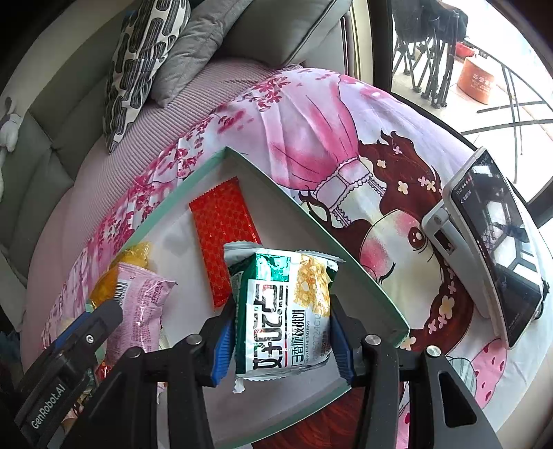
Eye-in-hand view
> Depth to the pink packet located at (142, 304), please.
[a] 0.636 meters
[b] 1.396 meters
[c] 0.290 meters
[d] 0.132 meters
d
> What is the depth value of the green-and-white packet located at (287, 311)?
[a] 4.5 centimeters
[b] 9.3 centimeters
b
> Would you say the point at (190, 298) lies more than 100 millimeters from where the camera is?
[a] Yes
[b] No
a
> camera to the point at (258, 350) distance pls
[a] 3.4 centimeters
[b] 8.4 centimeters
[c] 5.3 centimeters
b
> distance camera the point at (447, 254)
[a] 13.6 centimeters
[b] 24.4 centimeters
a
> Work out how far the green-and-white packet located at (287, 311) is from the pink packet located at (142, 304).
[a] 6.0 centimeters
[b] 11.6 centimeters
b
